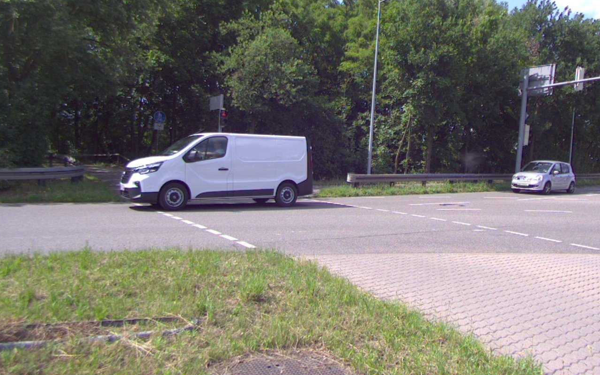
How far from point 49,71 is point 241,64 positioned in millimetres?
7062

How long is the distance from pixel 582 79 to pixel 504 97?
5327mm

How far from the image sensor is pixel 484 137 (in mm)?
31321

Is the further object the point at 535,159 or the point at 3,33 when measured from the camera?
the point at 535,159

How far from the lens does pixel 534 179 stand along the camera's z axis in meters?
20.9

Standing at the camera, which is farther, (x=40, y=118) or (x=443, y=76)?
(x=443, y=76)

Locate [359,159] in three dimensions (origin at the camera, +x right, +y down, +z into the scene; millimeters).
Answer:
(3157, -1413, 24006)

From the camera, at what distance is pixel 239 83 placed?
63.6 feet

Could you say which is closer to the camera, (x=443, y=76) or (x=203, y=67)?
(x=443, y=76)

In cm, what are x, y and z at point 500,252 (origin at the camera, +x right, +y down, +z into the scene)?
(306, 96, 682)

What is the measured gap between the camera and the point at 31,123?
1543 cm

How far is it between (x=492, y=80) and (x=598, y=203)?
13.0m

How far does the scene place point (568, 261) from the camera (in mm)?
6268

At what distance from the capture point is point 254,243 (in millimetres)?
6141

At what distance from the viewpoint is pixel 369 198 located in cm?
1512

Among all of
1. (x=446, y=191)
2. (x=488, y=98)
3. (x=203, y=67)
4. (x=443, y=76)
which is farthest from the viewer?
(x=488, y=98)

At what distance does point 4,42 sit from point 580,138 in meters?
44.5

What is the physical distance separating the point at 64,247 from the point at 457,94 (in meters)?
24.7

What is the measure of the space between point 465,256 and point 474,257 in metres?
0.17

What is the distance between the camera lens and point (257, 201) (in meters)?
13.6

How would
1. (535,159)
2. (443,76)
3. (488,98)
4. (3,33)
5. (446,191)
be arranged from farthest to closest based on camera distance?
1. (535,159)
2. (488,98)
3. (443,76)
4. (446,191)
5. (3,33)

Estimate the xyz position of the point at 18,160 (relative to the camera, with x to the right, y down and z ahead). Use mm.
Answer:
(-8766, -827, 15290)

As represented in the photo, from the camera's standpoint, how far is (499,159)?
3412 centimetres
